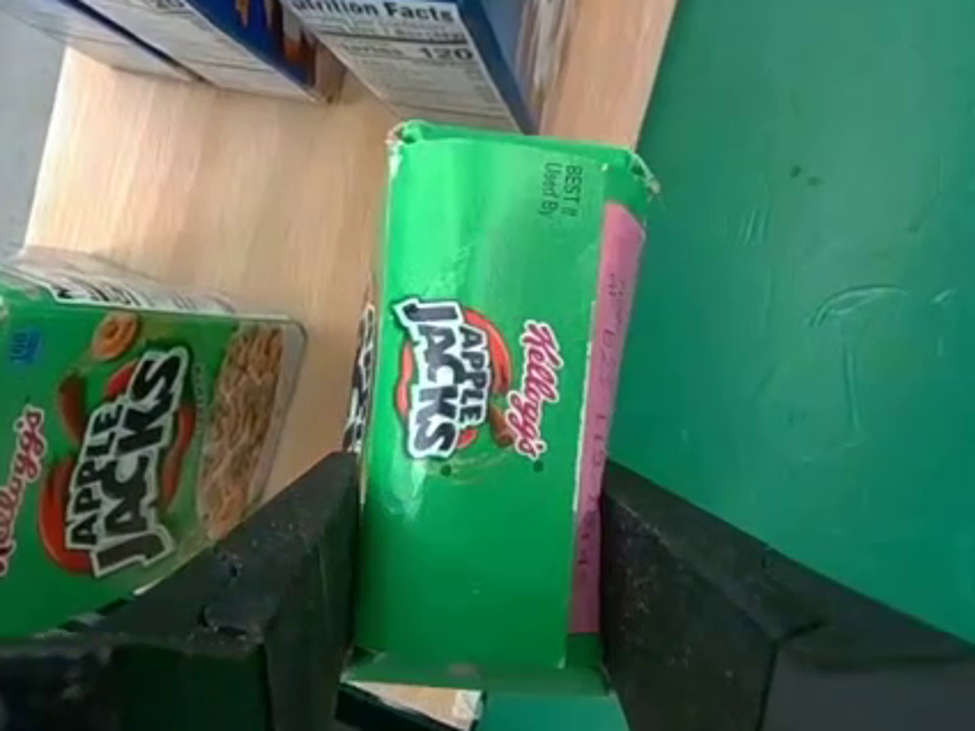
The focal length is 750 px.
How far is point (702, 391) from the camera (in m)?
0.244
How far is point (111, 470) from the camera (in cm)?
16.2
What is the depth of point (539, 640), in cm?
8.7
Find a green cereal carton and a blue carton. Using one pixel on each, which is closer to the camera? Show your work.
Green cereal carton: at (513, 221), depth ≈ 8.8 cm
Blue carton: at (435, 12), depth ≈ 12.4 cm
Depths: 8.8 < 12.4
Closer: green cereal carton
